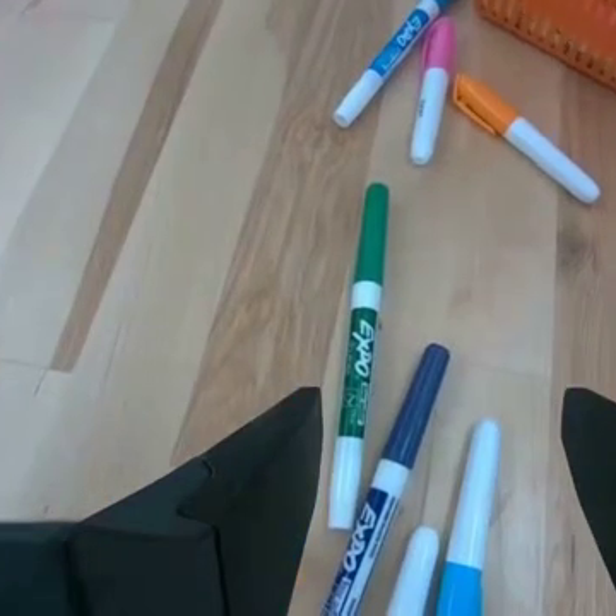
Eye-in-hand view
Input: is the green marker near 375,216 more right than the gripper fingers
Yes or no?
Output: No.
Input: How distant is the dark-blue-capped marker near 406,438 from the gripper fingertips?
Output: 8.9 cm.
Input: What's the approach distance from the fingertips to the blue-capped marker near 413,35?
Output: 20.7 cm.
